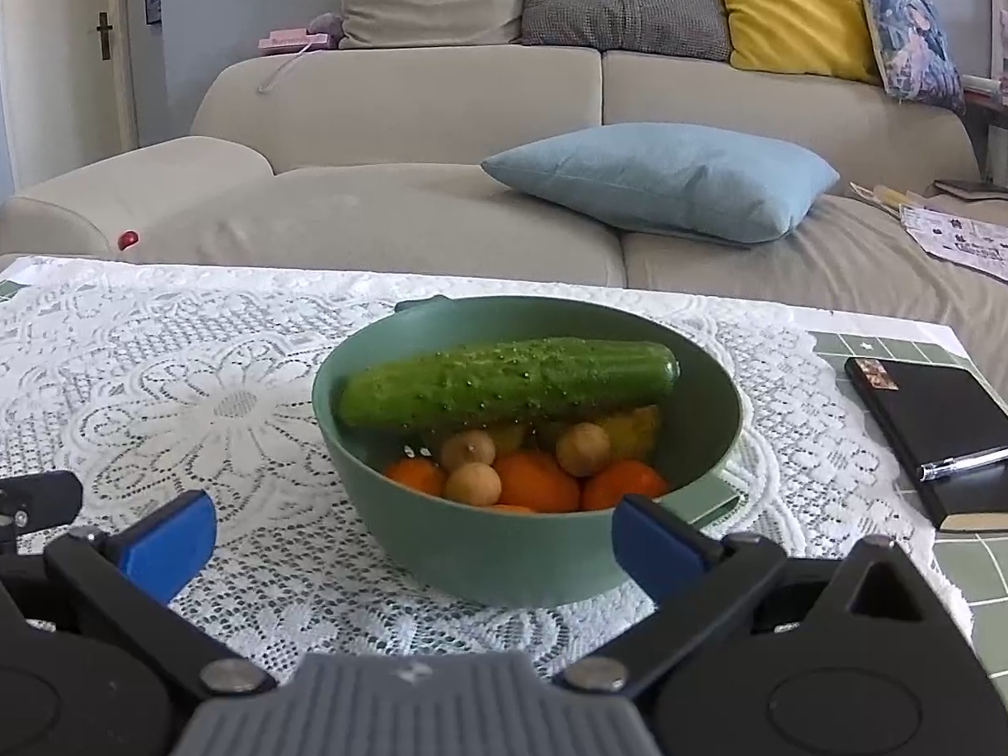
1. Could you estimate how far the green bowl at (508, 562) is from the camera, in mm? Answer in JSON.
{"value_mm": 209}
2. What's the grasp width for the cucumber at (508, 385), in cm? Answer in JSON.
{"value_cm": 3.7}
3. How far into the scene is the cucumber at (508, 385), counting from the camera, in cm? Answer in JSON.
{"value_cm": 27.1}
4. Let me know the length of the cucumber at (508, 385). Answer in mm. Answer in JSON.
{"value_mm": 157}
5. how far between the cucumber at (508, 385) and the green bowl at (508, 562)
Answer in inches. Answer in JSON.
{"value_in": 3.4}
